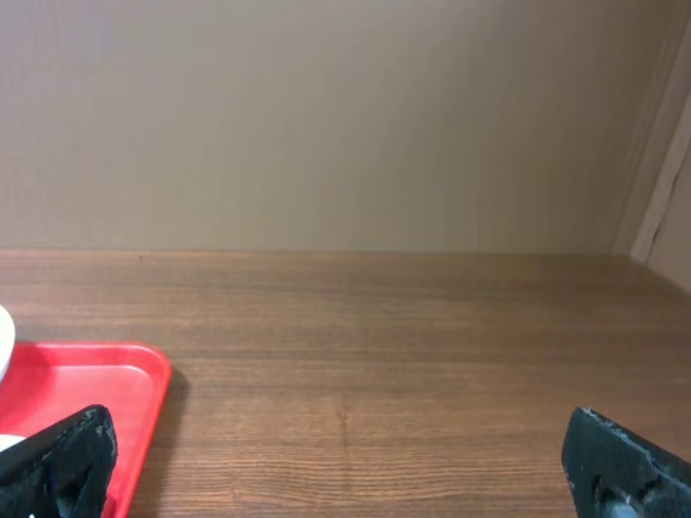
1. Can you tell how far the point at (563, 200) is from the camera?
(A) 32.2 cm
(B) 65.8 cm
B
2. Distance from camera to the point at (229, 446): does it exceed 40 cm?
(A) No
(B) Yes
A
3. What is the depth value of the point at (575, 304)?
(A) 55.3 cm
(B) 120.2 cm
A
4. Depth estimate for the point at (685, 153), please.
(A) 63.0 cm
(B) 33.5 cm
A
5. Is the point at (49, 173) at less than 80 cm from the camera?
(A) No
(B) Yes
B
